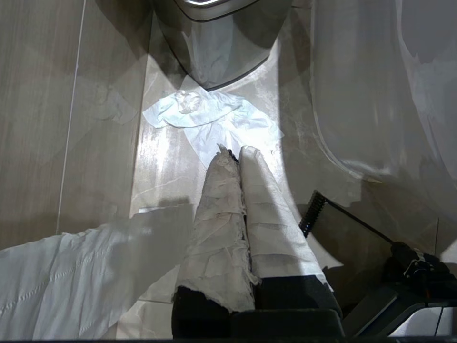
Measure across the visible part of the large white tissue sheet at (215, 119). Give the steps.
Real span ≈ 13.6 cm
Edges: (193, 149), (235, 95)
Span in pixels = √((235 - 193)² + (149 - 95)²) = 68 px
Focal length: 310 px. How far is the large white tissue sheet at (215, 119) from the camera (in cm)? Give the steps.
Depth = focal length · real span / span in pixels = 310 · 13.6 / 68 = 62.0 cm
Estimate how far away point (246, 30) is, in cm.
42.3
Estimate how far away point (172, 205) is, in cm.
62.5
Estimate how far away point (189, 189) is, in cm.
62.2
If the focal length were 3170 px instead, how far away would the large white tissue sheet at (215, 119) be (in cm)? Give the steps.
Depth = focal length · real span / span in pixels = 3170 · 13.6 / 68 = 634.0 cm
